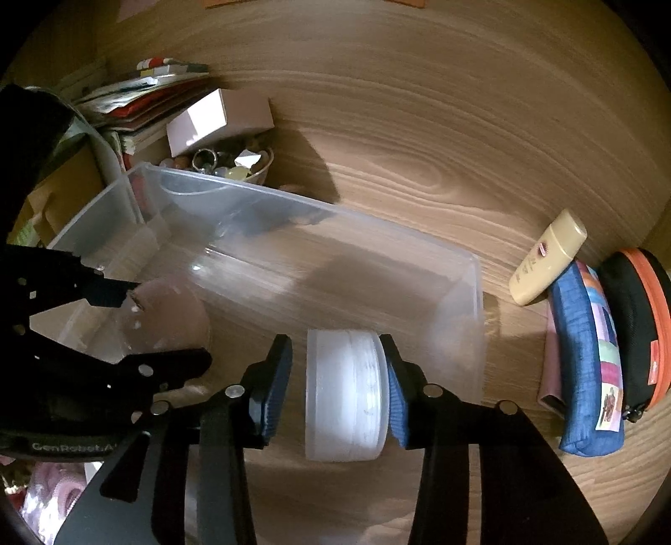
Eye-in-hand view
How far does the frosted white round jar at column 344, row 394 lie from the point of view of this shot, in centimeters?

9.0 cm.

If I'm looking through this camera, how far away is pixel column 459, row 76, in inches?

5.3 in.

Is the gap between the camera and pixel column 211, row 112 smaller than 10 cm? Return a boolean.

False

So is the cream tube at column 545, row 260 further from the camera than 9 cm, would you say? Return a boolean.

True

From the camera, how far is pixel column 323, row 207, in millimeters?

137 mm.

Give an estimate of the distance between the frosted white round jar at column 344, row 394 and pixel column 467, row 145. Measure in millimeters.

209 mm.

